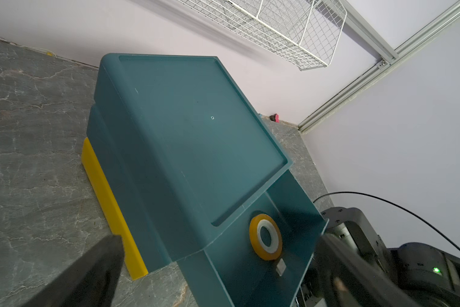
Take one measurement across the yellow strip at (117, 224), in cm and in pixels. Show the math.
Actual size ≈ 19.7 cm
Edge pixels: (83, 146), (140, 277)
Apparent size = √((140 − 83)² + (277 − 146)²) = 143 px
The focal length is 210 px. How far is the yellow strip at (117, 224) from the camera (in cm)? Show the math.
Distance from the camera = focal length × actual size / apparent size = 210 × 19.7 / 143 = 28.9 cm
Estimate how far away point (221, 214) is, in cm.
18.8
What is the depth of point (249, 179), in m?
0.231
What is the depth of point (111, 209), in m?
0.291
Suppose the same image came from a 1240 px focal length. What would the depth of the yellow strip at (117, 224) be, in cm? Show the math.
Distance from the camera = focal length × actual size / apparent size = 1240 × 19.7 / 143 = 170.8 cm
